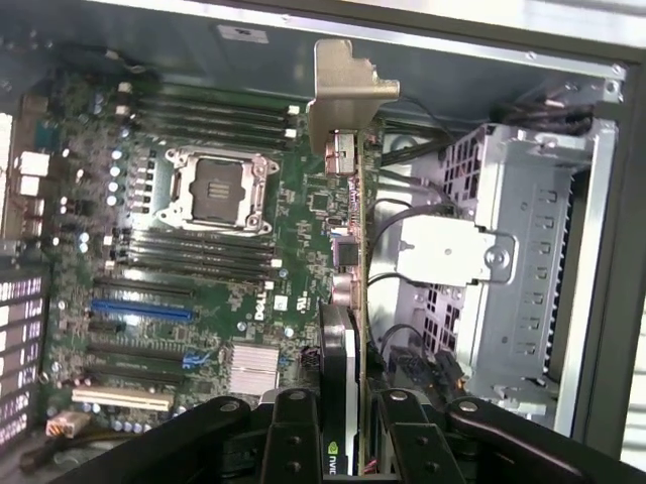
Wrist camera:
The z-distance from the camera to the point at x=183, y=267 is 0.361 meters.
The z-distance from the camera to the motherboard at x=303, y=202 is 0.364 meters.
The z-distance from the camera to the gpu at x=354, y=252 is 0.144 meters.
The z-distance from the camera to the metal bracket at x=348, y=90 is 0.119 meters.
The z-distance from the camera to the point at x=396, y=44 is 0.219 meters.
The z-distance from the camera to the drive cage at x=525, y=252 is 0.291 meters.
